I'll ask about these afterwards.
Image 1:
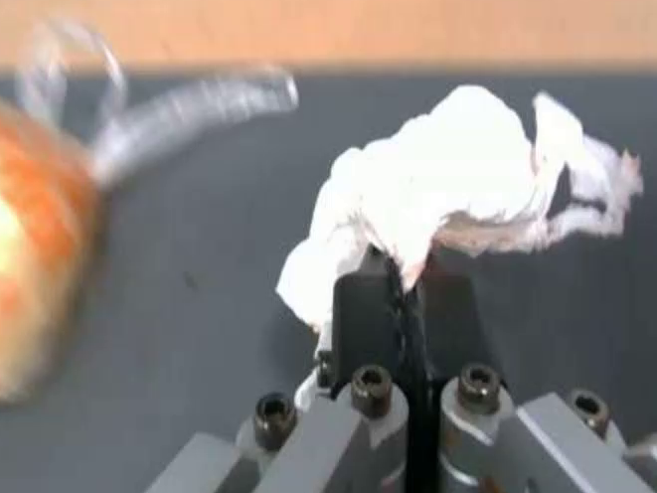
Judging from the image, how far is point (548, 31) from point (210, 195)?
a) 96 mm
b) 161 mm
b)

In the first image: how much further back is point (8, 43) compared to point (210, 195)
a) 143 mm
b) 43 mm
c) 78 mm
c)

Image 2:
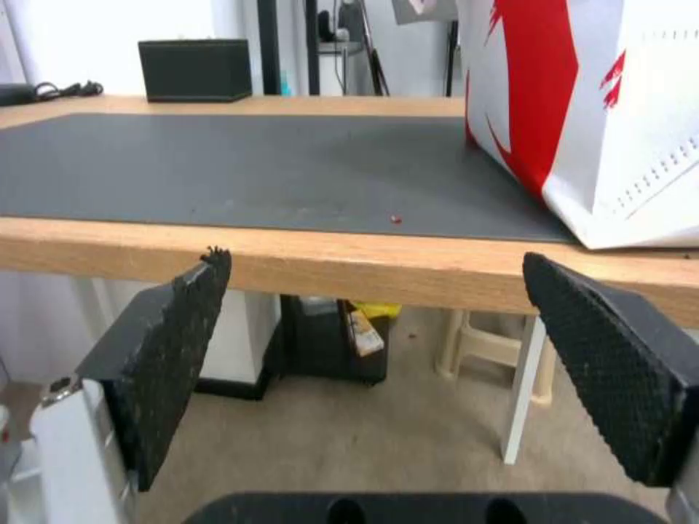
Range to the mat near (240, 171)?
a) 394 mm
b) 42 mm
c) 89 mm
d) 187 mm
a)

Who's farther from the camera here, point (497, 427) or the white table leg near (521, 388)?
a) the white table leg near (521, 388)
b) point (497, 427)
b)

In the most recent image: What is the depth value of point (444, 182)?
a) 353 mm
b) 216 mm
a)

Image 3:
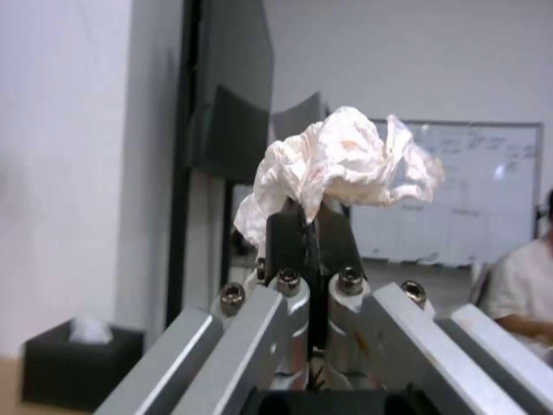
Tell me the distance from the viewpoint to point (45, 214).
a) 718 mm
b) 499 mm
a)

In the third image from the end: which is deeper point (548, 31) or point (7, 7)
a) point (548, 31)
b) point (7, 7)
b)

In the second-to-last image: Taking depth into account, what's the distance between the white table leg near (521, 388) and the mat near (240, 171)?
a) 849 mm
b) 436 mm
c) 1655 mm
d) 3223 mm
a)

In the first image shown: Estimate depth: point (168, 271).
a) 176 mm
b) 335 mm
a)

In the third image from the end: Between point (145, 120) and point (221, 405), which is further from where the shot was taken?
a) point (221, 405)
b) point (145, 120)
b)

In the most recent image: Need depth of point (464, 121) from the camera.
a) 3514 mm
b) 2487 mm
b)

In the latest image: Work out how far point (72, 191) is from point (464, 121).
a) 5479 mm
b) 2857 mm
b)

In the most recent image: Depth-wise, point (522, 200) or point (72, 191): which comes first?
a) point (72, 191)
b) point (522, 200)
a)

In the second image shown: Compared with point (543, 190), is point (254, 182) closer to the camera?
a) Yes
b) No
b)

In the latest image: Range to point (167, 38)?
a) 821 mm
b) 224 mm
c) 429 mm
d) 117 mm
a)

